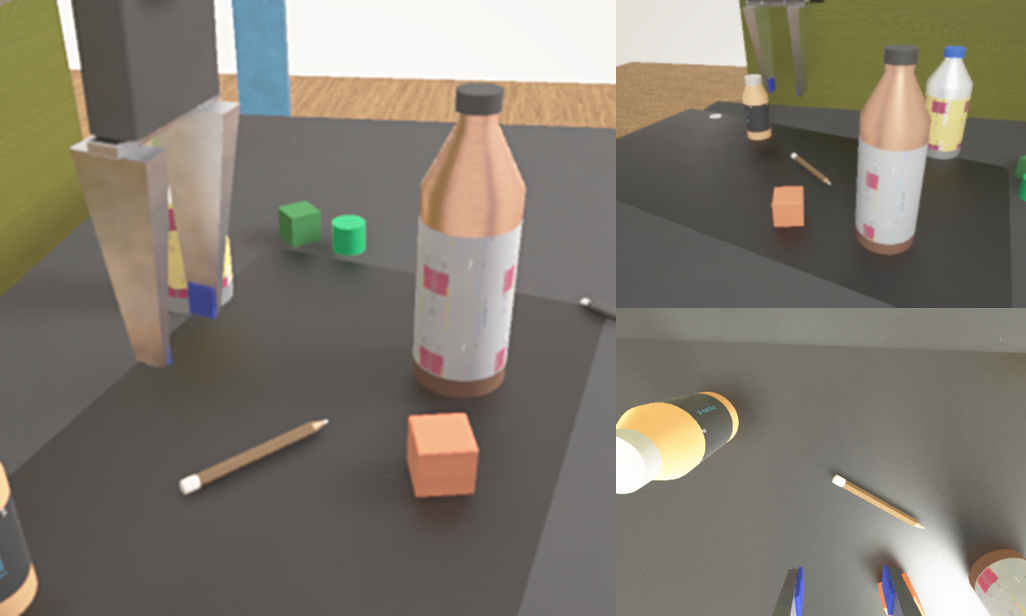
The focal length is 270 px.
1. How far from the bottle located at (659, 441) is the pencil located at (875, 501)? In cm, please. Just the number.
18.5
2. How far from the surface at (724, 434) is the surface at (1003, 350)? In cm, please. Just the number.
23.9
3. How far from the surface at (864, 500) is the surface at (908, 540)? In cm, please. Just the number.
7.1
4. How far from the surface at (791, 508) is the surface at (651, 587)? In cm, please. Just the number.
19.5
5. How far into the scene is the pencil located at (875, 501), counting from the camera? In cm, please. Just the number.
25.8
